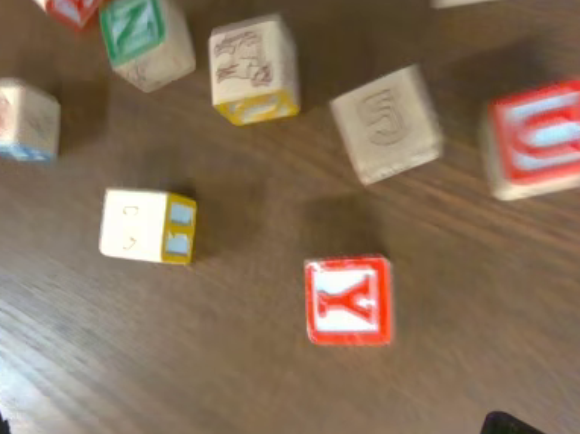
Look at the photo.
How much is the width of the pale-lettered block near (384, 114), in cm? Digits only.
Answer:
3.3
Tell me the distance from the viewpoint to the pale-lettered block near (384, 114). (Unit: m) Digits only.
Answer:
0.181
